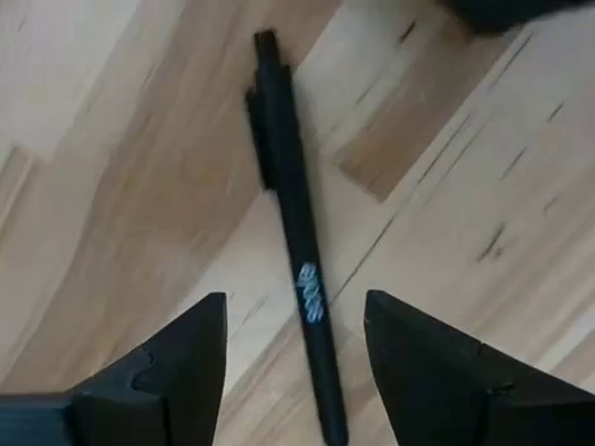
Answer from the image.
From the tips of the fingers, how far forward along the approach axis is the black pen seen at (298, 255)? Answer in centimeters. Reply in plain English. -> Something like 2.3 centimeters.
